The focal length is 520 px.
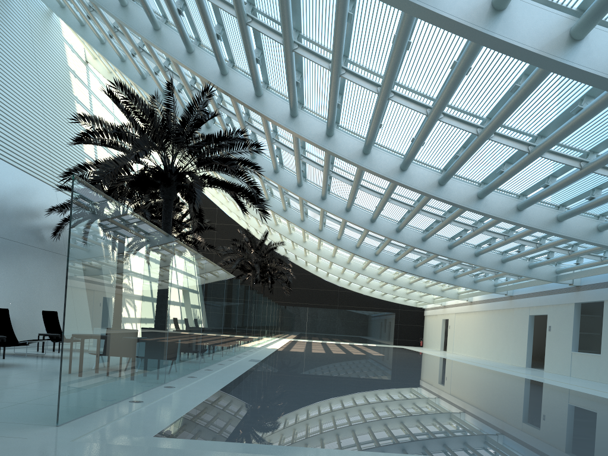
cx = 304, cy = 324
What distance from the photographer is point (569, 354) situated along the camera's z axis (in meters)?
18.6

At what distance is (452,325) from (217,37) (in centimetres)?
2684

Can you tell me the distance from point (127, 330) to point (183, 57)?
8046mm

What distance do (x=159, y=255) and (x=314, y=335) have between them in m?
33.4

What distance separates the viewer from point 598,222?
1204cm

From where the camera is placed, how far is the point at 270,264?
104 feet

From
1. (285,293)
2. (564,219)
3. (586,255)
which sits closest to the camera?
(564,219)

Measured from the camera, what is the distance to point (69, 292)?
5479 mm

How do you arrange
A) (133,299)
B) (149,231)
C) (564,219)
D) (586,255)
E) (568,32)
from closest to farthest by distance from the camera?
(568,32) < (133,299) < (149,231) < (564,219) < (586,255)

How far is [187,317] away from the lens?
10.8m

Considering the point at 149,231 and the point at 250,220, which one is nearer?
the point at 149,231

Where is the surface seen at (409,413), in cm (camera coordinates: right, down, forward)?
(165, 139, 806)

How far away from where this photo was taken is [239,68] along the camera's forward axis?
482 inches

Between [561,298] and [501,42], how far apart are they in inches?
607

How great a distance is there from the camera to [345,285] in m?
42.5

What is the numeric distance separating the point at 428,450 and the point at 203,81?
38.8ft

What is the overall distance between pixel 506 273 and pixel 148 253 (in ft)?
46.3

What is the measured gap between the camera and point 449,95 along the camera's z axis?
814 centimetres

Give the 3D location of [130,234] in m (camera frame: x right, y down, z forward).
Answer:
(-2.40, -1.24, 7.15)

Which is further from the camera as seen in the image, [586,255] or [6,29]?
[6,29]

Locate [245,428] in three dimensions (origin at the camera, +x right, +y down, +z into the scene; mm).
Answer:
(-691, 1237, 6119)

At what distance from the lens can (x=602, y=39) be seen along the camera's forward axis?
5930 millimetres

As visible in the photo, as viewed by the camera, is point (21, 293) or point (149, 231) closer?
point (149, 231)
